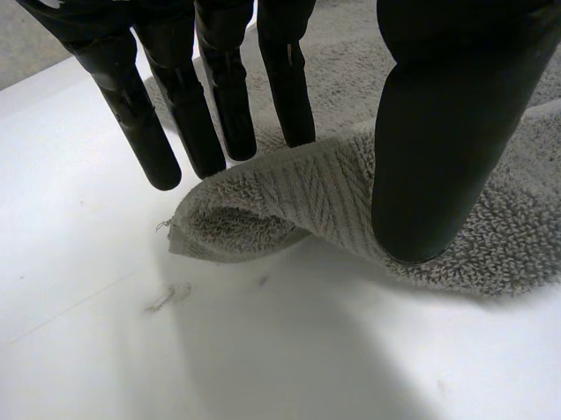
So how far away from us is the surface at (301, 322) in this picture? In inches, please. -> I'd estimate 5.7 in.
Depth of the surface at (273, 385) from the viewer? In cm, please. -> 13.1 cm or so.
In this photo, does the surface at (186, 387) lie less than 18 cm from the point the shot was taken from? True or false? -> true
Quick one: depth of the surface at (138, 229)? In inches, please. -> It's 8.5 in away.
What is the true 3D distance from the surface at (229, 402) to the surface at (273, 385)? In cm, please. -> About 1.8 cm apart.
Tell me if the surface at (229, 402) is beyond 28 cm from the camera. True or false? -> false
